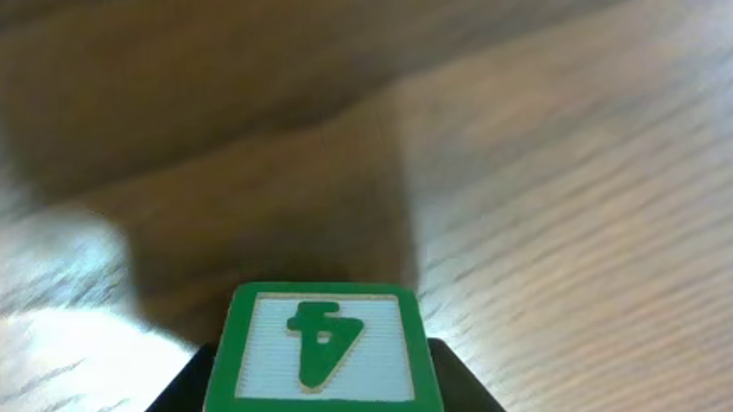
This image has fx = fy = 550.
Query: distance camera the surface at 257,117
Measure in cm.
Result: Around 7.8cm
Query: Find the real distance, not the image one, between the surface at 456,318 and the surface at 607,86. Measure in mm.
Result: Around 48mm
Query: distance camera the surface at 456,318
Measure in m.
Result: Around 0.106m
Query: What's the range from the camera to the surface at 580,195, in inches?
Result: Around 3.9in
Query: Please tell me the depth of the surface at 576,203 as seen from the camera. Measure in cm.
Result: Around 10.0cm
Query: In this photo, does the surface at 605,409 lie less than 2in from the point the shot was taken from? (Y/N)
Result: N
